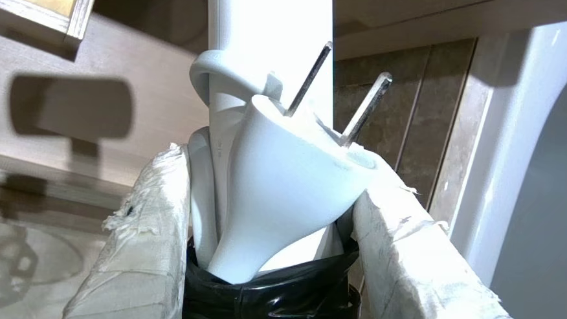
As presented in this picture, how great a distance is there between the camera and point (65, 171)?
80.2 cm

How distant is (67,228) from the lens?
82.0 cm

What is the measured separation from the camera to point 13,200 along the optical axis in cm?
76.5

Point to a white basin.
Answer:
(564, 177)

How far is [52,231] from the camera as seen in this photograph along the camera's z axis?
0.803m

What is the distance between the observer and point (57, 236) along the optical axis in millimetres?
812
